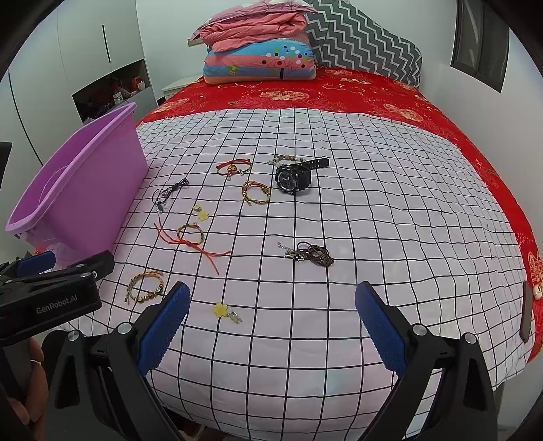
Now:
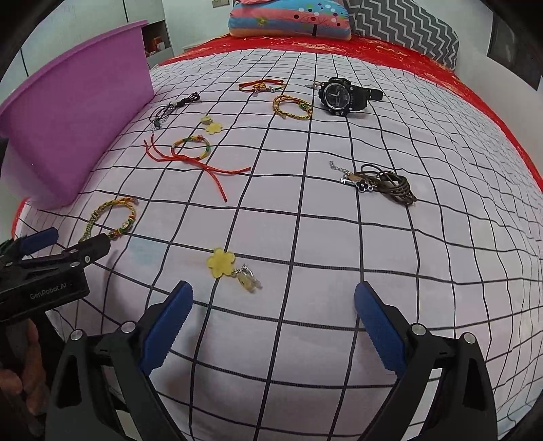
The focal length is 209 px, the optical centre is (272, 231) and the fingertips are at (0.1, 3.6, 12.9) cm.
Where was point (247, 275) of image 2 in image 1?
[234, 315]
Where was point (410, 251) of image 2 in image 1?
[324, 296]
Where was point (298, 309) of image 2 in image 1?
[261, 330]
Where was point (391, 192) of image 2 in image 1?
[316, 259]
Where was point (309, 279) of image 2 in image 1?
[265, 315]
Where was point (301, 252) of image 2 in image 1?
[260, 301]
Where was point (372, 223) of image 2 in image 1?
[301, 281]
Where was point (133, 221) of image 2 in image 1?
[163, 287]
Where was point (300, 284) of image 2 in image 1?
[261, 318]
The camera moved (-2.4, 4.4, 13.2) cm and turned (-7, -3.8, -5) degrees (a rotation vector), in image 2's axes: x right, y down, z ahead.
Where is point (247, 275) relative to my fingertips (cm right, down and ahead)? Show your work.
Match in image 1: (234, 315)
Lens distortion: small
With the camera's turn undone = (234, 315) rotated by (7, 3.8, 5) degrees = (244, 283)
Parallax in y = 283 − 275 = 8 px, too small to triangulate
Depth by eye ≈ 13.3 cm
Right of the camera = (x − centre x) × depth / focal length = (247 − 272) × 13.3 / 209 = -1.6 cm
Down from the camera = (y − centre y) × depth / focal length = (275 − 231) × 13.3 / 209 = 2.8 cm
From the fingertips = (right, down, depth) − fingertips = (-1.6, 2.8, 13.3) − (0.1, 3.6, 12.9) = (-1.7, -0.8, 0.4) cm
Would the fingertips close on that exact spot? maybe
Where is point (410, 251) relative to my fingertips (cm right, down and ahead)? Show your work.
Match in image 1: (324, 296)
Lens distortion: too large to triangulate
Depth by eye ≈ 13.3 cm
Right of the camera ≈ 10.4 cm
Down from the camera ≈ 1.6 cm
From the fingertips = (right, down, depth) − fingertips = (10.4, 1.6, 13.3) − (0.1, 3.6, 12.9) = (10.3, -2.0, 0.4) cm
Would the fingertips close on that exact spot? no
